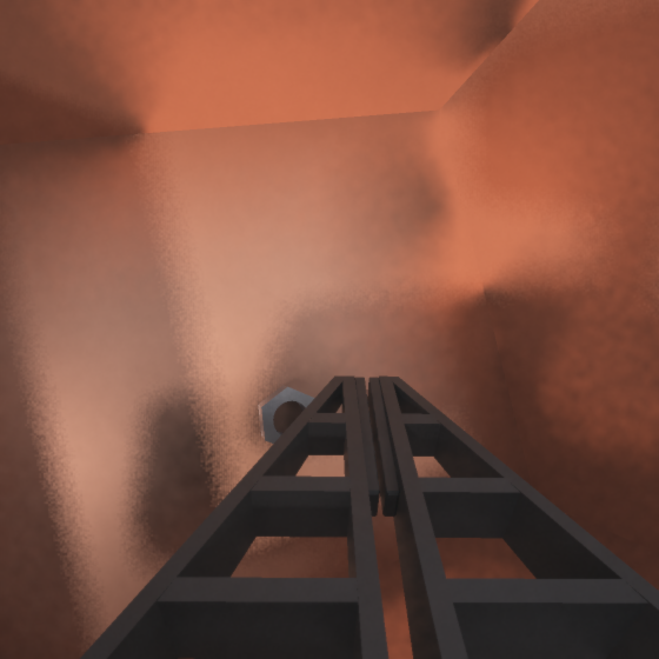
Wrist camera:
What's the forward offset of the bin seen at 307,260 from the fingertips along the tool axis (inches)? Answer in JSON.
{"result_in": 2}
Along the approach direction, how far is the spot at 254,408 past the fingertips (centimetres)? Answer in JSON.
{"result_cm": 2}
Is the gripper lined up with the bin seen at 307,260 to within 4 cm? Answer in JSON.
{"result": true}
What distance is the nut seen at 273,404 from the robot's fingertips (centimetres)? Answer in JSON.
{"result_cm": 3}
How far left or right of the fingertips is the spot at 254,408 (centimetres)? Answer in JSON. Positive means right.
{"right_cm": -3}
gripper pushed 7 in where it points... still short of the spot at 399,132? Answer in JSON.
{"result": false}
